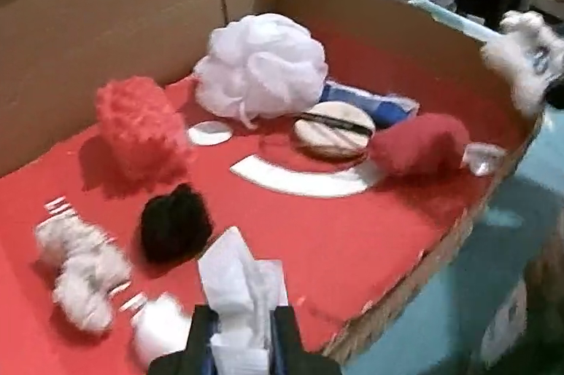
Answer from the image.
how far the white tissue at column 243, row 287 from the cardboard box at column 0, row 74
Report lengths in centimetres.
24.6 cm
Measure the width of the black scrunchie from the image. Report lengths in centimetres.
3.7 cm
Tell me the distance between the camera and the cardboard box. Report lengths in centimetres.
25.9 cm
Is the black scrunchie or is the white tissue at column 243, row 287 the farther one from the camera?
the black scrunchie
